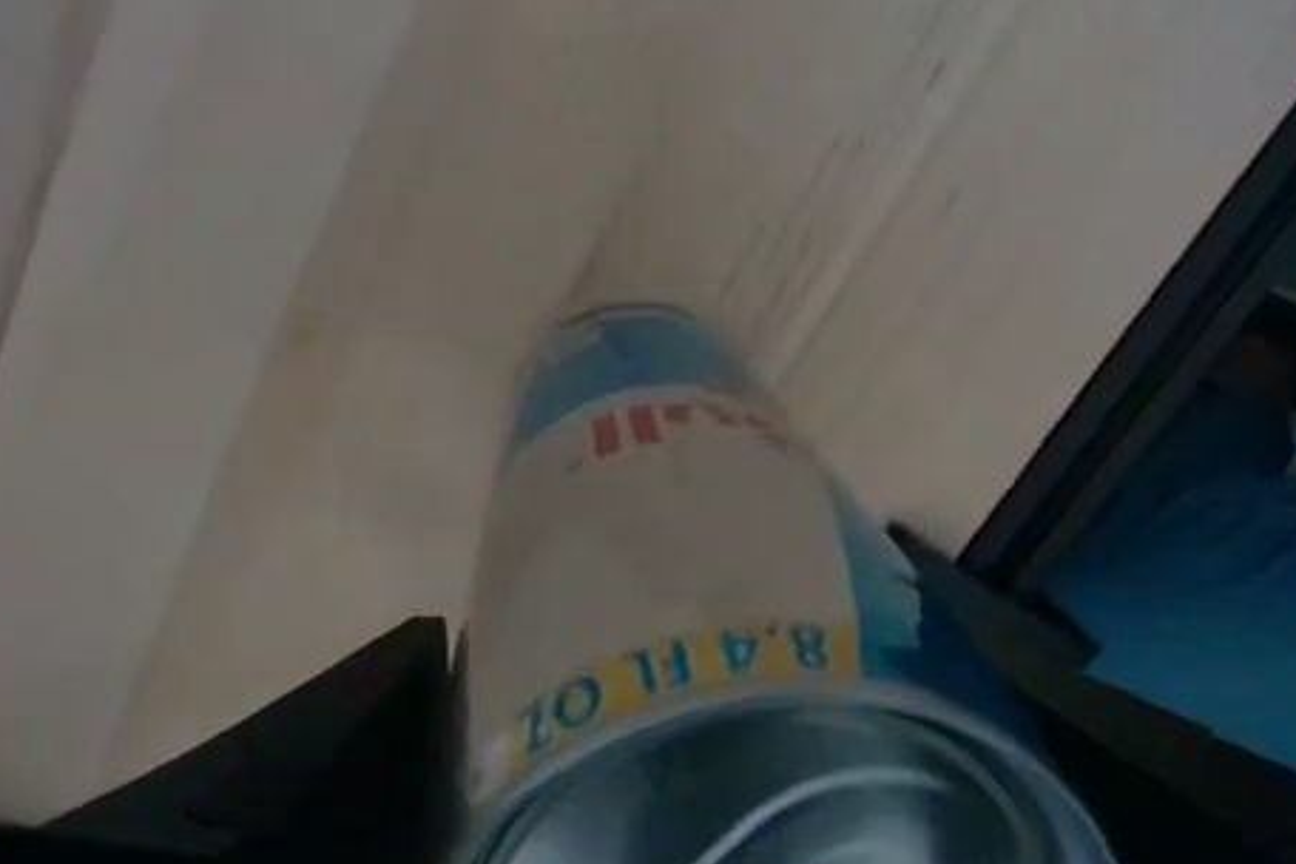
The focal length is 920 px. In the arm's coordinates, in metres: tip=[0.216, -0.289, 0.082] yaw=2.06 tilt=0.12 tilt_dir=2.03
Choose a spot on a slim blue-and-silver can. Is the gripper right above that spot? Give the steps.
Slim blue-and-silver can: pixel (692, 561)
Where the gripper would land: (696, 668)
Gap right in the image ≈ -0.006 m
Gap up in the image ≈ 0.023 m
Image right, in the arm's axes = (cos(yaw), sin(yaw)) = (cos(2.06), sin(2.06)) = (-0.470, 0.883)
Image up, in the arm's axes = (-sin(yaw), cos(yaw)) = (-0.883, -0.470)
Move = gap right * image right + gap up * image up = -0.006 * (-0.470, 0.883) + 0.023 * (-0.883, -0.470) = (-0.017, -0.016) m
New position = tip + move = (0.216, -0.289) + (-0.017, -0.016) = (0.199, -0.305) m
Distance to move = sqrt((-0.017)^2 + (-0.016)^2) = 0.023 m
Lined up (within 0.02 m)? 0.023 >= 0.02, so no
